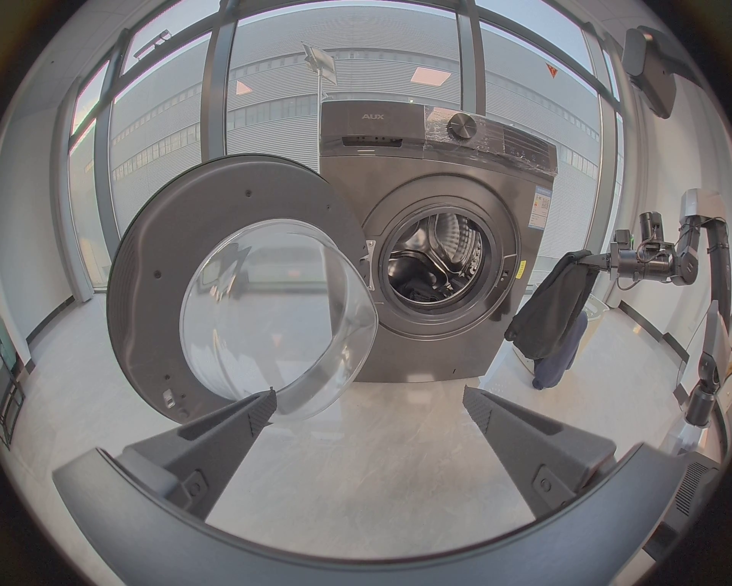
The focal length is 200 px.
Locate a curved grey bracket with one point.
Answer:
(366, 567)

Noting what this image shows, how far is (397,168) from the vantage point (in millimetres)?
368

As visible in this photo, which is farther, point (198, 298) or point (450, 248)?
point (450, 248)

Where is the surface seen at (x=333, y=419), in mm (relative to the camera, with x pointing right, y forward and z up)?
(-106, 578, -417)

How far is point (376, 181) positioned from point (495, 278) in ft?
1.33

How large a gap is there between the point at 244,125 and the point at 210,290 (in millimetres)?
1318

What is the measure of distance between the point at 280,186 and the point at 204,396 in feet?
0.97

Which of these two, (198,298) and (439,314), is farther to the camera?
(439,314)

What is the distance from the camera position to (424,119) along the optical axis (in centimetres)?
31.3

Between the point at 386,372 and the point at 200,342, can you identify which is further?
the point at 386,372

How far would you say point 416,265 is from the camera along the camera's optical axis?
2.592 ft

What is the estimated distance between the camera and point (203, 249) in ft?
0.56

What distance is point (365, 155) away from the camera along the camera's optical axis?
14.00 inches

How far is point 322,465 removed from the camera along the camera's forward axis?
0.44 metres

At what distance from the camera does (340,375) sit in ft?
1.11

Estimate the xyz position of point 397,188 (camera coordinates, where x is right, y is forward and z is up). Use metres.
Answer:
(0.070, 0.394, 0.223)

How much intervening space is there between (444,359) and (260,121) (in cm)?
153.9

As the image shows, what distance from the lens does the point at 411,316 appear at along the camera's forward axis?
0.55m
